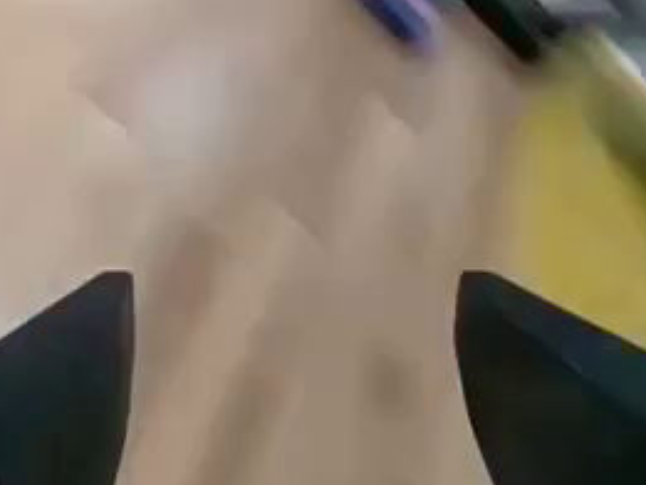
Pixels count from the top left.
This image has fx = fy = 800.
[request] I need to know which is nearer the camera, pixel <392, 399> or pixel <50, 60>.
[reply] pixel <50, 60>
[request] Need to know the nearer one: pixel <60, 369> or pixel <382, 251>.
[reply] pixel <60, 369>
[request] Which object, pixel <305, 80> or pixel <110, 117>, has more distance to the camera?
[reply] pixel <305, 80>
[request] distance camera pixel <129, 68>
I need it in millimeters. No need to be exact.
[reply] about 423 millimetres
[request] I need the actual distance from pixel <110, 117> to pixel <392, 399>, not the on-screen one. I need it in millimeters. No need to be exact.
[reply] about 218 millimetres
